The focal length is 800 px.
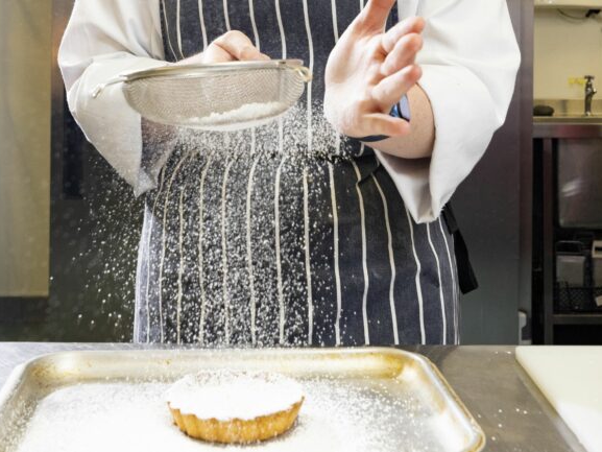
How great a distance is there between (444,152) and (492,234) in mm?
1348

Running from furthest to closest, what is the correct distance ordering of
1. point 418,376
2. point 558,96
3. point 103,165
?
point 558,96
point 103,165
point 418,376

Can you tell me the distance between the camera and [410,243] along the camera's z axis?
44.8 inches

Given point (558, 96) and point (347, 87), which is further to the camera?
point (558, 96)

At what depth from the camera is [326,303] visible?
1.11 metres

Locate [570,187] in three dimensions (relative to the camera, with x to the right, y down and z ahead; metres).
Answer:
(0.92, -0.13, 2.73)

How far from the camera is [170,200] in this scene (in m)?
1.16

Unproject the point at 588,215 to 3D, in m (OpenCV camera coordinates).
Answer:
(0.99, -0.04, 2.75)

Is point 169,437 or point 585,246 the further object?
point 585,246

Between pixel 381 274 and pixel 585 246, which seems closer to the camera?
pixel 381 274

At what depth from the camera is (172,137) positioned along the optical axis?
1.19m

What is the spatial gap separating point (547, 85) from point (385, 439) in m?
3.04

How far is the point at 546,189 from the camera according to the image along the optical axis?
2.74 meters

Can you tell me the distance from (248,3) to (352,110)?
1.33 ft

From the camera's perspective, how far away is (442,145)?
40.2 inches

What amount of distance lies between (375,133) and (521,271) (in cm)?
171

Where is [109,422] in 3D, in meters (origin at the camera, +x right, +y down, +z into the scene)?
(-0.18, 0.18, 0.73)

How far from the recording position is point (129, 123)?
1139 mm

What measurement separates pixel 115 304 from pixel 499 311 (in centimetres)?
122

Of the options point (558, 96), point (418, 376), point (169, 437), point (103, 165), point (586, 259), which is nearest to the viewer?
point (169, 437)

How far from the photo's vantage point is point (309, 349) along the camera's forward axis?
89cm

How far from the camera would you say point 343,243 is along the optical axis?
3.67 ft

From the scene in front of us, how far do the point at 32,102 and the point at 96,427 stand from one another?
3018mm
